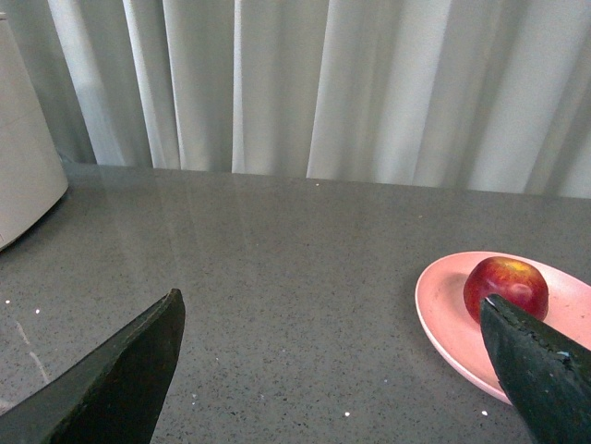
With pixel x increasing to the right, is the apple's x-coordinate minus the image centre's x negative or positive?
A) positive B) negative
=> A
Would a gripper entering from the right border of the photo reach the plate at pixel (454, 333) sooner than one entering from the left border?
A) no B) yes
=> B
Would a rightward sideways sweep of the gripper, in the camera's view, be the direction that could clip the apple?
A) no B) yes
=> B
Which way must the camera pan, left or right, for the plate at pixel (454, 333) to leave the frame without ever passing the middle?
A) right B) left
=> B
